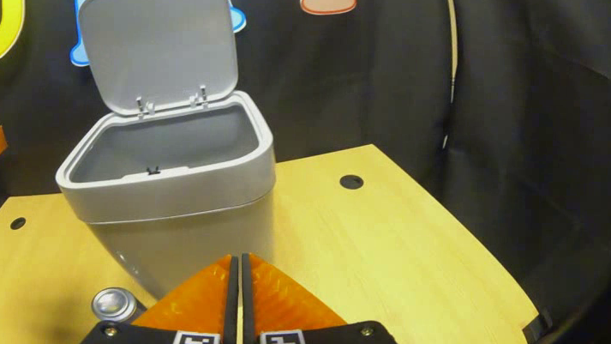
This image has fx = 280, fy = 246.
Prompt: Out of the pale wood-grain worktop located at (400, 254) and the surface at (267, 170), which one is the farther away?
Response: pale wood-grain worktop located at (400, 254)

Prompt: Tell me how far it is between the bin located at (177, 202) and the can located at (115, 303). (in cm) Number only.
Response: 17.5

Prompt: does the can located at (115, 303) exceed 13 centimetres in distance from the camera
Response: Yep.

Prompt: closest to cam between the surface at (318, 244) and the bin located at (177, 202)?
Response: bin located at (177, 202)

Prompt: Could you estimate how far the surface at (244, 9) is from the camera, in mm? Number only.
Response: 421

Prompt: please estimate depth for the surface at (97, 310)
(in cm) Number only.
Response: 19.9

